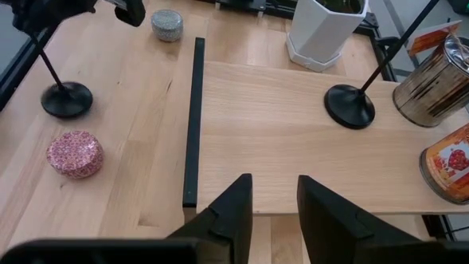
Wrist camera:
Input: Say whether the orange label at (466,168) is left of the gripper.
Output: no
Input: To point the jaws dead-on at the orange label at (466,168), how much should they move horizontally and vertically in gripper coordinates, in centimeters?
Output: Move the gripper 20.3cm right and 5.8cm down.
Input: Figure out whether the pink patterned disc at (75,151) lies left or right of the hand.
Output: Pretty sure it's left.
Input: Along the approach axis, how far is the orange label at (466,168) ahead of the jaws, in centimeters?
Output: 13.6cm in the pointing direction.
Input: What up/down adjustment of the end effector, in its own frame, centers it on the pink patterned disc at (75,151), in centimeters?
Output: Move the gripper 7.4cm down.
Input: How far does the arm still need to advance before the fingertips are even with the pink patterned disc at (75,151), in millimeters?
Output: 219mm along the approach axis.
